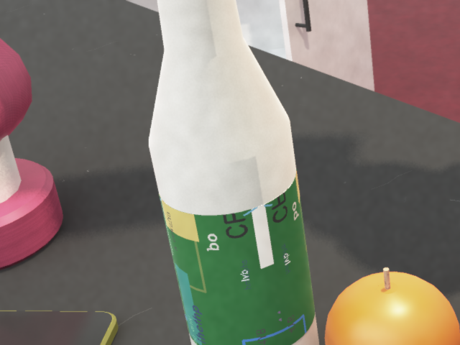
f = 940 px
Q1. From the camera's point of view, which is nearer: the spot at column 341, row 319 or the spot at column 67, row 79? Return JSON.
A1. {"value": "spot at column 341, row 319"}

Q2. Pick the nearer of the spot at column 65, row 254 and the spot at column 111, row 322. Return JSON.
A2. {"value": "spot at column 111, row 322"}

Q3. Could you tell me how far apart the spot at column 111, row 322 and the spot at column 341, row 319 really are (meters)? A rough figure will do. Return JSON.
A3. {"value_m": 0.15}

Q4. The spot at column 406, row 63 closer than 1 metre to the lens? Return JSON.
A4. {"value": false}

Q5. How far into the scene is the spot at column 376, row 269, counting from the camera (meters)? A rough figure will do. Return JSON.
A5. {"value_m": 0.53}

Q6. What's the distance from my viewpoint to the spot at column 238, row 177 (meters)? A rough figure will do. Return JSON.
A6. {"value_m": 0.37}

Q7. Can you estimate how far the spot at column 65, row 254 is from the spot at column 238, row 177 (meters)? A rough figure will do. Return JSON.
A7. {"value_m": 0.25}

